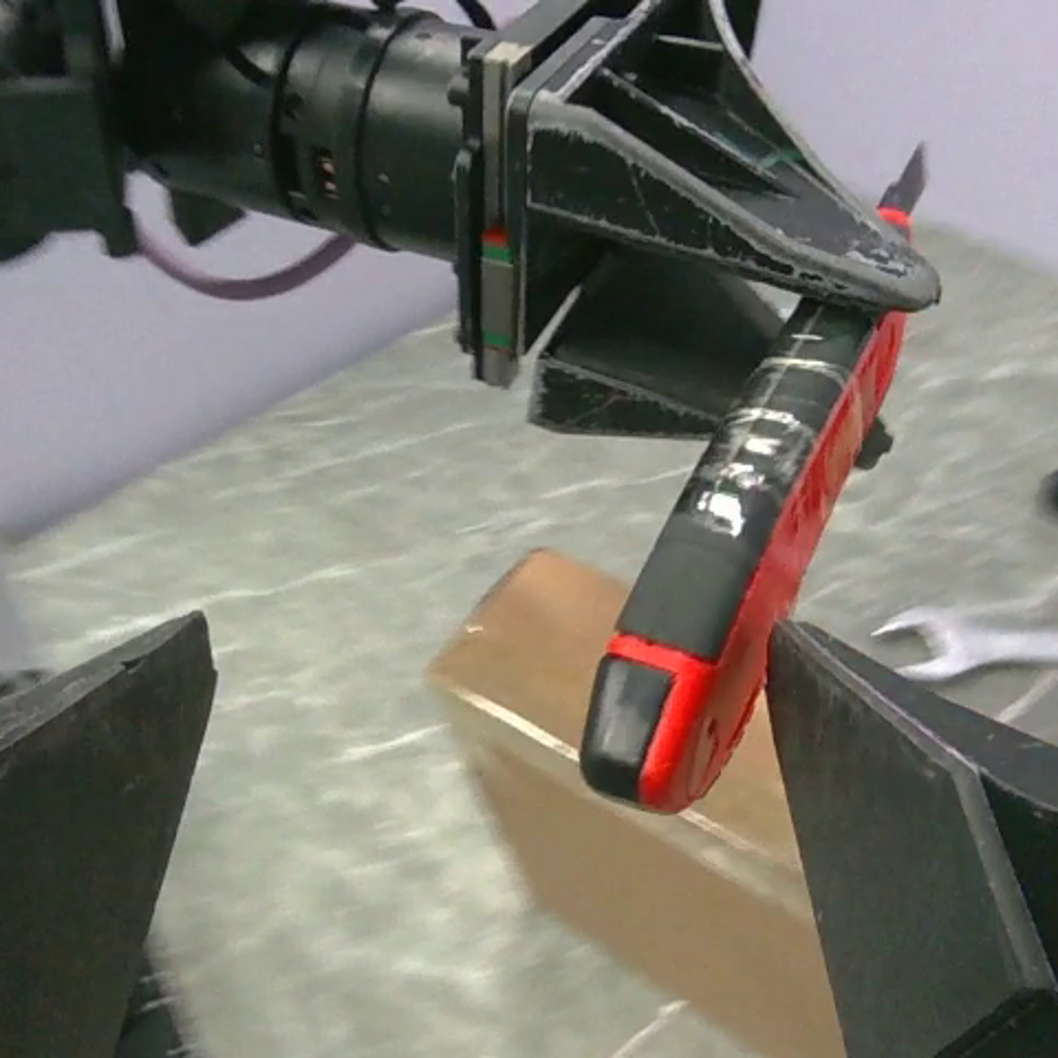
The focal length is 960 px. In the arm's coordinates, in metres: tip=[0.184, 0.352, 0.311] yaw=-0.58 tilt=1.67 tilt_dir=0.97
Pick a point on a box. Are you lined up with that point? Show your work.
Box: pixel (682, 887)
Where the gripper would land, going straight down: below the image
Offset right in the image ≈ 0.025 m
Offset up in the image ≈ 0.035 m
Image right, in the arm's axes = (cos(yaw), sin(yaw)) = (cos(-0.58), sin(-0.58)) = (0.836, -0.548)
Image up, in the arm's axes = (-sin(yaw), cos(yaw)) = (0.548, 0.836)
Move = offset right * image right + offset up * image up = 0.025 * (0.836, -0.548) + 0.035 * (0.548, 0.836) = (0.040, 0.016) m
New position = tip + move = (0.184, 0.352) + (0.040, 0.016) = (0.224, 0.368) m
Length of the move = sqrt(0.040^2 + 0.016^2) = 0.043 m
Lined up (within 0.02 m)? 0.043 >= 0.02, so no
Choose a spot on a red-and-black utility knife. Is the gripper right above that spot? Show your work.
Red-and-black utility knife: pixel (732, 552)
Where the gripper would land, going straight down: below the image
Offset right in the image ≈ 0.039 m
Offset up in the image ≈ 0.008 m
Image right, in the arm's axes = (cos(yaw), sin(yaw)) = (cos(-0.58), sin(-0.58)) = (0.836, -0.548)
Image up, in the arm's axes = (-sin(yaw), cos(yaw)) = (0.548, 0.836)
Move = offset right * image right + offset up * image up = 0.039 * (0.836, -0.548) + 0.008 * (0.548, 0.836) = (0.037, -0.015) m
New position = tip + move = (0.184, 0.352) + (0.037, -0.015) = (0.221, 0.337) m
Length of the move = sqrt(0.037^2 + (-0.015)^2) = 0.040 m
Lined up (within 0.02 m)? 0.040 >= 0.02, so no
